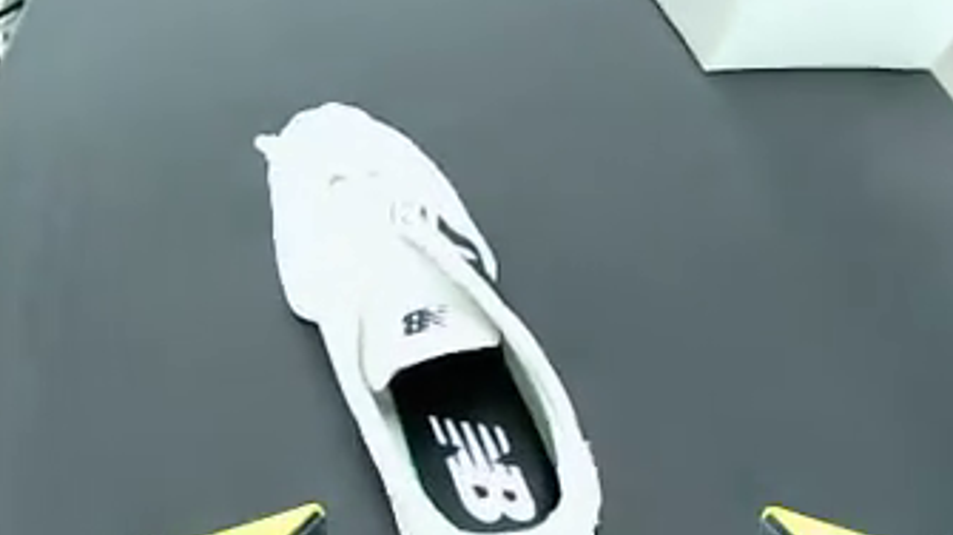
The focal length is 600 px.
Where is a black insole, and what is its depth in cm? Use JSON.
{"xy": [482, 462], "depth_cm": 25.9}
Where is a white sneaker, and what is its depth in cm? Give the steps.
Position in the image: (462, 411)
Edges: (343, 391), (510, 312)
Size in pixels = sqrt((510 - 343)^2 + (391 - 312)^2) = 185 px
True size: about 7.7 cm
Depth = focal length * true size / size in pixels = 600 * 7.7 / 185 = 25.0 cm
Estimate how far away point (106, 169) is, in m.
0.348
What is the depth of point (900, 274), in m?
0.387
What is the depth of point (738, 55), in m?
0.437
